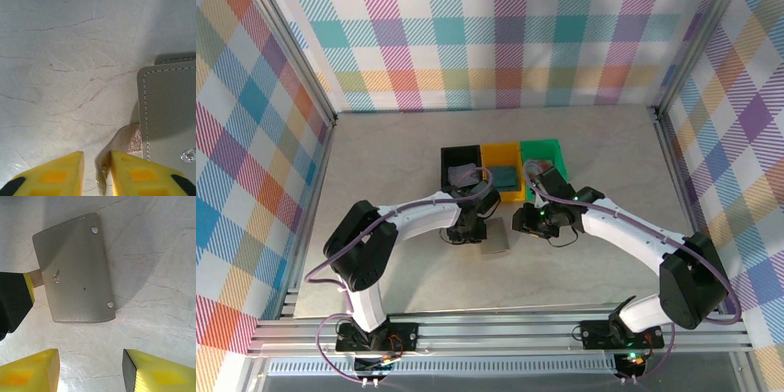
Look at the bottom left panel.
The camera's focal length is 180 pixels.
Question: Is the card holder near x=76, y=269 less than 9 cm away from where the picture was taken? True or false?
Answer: false

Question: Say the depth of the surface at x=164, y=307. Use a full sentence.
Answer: The camera sees the surface at x=164, y=307 at a depth of 17.0 cm.

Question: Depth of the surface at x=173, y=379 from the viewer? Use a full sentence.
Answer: The camera depth at the surface at x=173, y=379 is 7.2 cm.

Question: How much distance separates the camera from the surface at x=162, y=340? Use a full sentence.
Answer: In this image, the depth of the surface at x=162, y=340 is roughly 18.0 cm.

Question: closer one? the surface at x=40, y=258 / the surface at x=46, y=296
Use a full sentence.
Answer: Out of the surface at x=40, y=258 and the surface at x=46, y=296, closest to the camera is the surface at x=40, y=258.

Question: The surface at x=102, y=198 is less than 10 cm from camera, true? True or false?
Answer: false

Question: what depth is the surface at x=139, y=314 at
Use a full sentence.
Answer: The distance between the lens and the surface at x=139, y=314 is 18.3 cm.

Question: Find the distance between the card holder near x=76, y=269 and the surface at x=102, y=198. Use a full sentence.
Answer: The distance of the card holder near x=76, y=269 from the surface at x=102, y=198 is about 7.1 cm.

